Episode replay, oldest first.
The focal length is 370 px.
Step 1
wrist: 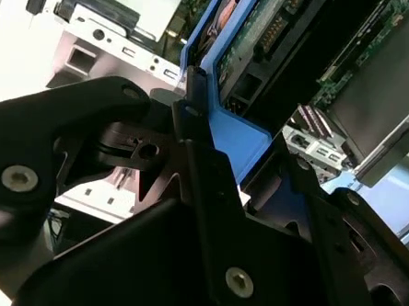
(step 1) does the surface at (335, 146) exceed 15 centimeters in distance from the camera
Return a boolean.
true
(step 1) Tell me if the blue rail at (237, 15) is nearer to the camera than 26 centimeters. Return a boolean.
true
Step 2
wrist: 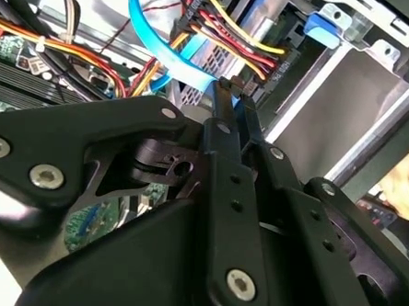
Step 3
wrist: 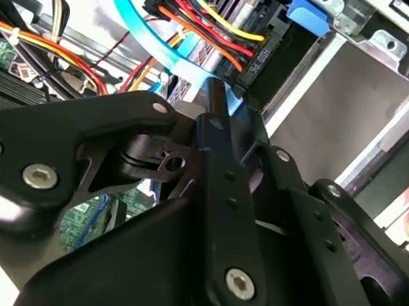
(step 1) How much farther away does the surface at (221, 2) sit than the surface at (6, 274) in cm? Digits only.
15.6
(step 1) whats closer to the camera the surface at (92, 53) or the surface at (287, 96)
surface at (287, 96)
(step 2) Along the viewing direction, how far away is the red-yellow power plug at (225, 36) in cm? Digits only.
16.4
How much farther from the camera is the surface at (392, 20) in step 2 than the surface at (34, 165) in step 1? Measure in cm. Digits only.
8.3
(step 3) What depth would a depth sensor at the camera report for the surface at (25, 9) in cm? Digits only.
27.4
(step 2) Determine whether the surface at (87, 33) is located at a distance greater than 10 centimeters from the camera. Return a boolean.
true
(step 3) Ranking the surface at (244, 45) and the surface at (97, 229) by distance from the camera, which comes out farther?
surface at (97, 229)
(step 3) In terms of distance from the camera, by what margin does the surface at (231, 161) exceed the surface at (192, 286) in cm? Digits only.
3.1
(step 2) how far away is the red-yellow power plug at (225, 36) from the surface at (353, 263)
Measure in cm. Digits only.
10.7
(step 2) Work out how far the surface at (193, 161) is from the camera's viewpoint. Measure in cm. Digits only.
11.7
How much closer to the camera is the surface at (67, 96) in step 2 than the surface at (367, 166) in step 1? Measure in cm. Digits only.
5.1
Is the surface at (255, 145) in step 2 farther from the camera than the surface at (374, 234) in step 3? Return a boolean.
true
